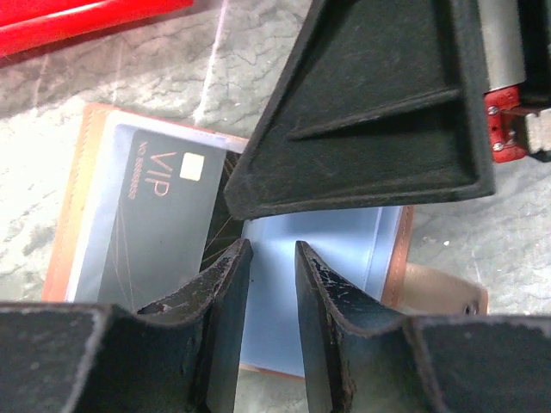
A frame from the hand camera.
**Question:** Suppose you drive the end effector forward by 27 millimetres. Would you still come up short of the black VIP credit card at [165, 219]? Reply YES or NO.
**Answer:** NO

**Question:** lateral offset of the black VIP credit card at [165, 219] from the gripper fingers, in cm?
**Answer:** 5.2 centimetres left

